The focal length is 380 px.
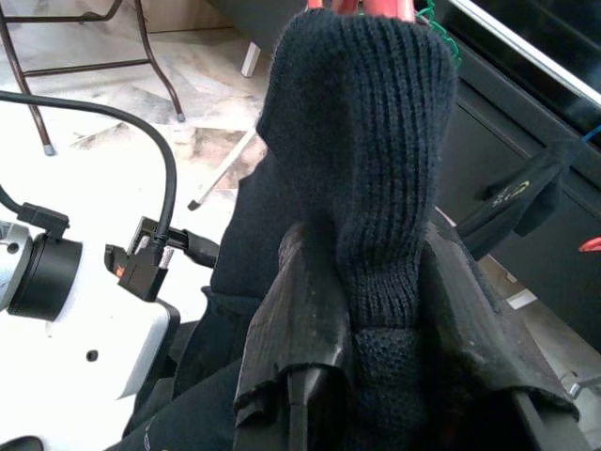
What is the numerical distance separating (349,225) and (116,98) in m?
1.33

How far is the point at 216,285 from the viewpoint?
18.0 cm

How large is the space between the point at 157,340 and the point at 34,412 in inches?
29.74

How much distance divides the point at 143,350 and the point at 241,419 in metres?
0.16

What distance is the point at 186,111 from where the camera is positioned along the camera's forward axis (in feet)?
4.19

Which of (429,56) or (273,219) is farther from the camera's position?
(273,219)

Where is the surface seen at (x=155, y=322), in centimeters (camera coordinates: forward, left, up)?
(20.1, 7.6, -5.3)

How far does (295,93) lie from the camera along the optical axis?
69mm

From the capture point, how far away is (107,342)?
204 millimetres

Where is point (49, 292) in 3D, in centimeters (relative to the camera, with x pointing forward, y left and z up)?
(21.5, 14.1, -3.9)

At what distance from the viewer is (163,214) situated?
22.1 centimetres

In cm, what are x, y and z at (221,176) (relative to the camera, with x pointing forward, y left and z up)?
(104.6, 21.4, 12.9)

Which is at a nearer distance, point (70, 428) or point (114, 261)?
point (114, 261)

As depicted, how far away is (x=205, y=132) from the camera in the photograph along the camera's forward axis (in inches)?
49.02

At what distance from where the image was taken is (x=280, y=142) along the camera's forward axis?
0.264ft

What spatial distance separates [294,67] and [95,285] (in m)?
0.20

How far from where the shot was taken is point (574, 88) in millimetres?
701

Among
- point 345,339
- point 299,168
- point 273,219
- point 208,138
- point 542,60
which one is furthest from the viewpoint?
point 208,138

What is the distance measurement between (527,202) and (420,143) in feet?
2.56

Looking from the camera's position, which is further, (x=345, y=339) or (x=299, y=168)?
(x=299, y=168)

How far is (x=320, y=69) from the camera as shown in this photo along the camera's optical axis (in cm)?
6.2

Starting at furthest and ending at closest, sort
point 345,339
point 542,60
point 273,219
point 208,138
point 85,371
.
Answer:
point 208,138 → point 542,60 → point 85,371 → point 273,219 → point 345,339

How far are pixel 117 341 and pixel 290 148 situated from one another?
0.573 ft
